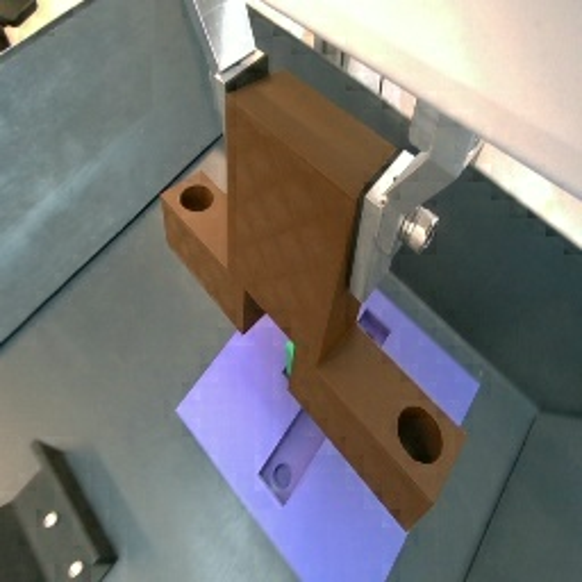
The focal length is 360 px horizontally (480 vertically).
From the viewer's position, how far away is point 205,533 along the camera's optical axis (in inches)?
14.83

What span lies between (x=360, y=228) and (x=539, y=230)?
32.2 centimetres

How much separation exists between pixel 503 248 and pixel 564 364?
4.53 inches

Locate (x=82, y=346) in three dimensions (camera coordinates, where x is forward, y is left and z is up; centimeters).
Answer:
(45.5, 26.1, -5.5)

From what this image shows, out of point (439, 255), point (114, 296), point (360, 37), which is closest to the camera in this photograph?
point (360, 37)

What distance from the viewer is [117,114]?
50.5 cm

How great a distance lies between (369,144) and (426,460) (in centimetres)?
10.9

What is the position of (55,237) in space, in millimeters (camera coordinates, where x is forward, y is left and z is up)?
(474, 309, 54)

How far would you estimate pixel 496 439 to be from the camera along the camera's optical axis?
1.340 feet

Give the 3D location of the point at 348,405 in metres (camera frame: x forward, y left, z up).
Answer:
(0.150, -0.027, -0.037)

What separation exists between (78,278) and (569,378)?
0.61 metres

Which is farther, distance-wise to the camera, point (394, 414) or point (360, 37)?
point (394, 414)

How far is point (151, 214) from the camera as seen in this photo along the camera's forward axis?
530mm

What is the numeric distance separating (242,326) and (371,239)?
0.10 metres

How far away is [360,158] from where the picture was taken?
0.12 metres

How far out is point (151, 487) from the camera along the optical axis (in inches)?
15.49

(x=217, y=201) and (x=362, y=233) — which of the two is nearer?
(x=362, y=233)

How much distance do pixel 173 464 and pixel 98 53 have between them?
0.43 meters

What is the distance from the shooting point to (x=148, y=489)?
39.3 centimetres

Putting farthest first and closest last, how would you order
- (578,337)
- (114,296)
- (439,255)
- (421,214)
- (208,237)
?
1. (114,296)
2. (439,255)
3. (578,337)
4. (208,237)
5. (421,214)

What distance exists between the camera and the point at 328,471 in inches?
13.65

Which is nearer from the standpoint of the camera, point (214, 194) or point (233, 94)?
point (233, 94)

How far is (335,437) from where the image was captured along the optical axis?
16.5cm
